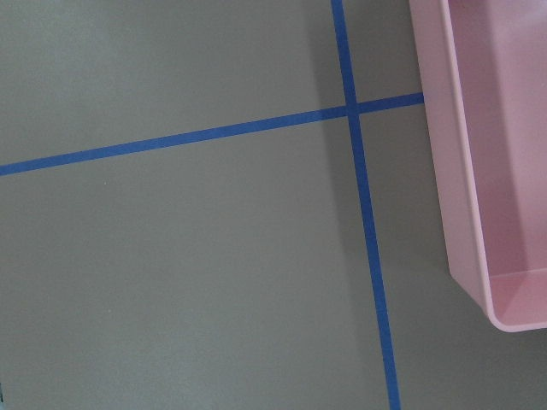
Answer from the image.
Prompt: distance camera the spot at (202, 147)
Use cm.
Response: 38.5 centimeters

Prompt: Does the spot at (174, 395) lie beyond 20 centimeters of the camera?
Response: Yes

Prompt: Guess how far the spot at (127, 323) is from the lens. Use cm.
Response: 40.0 centimeters

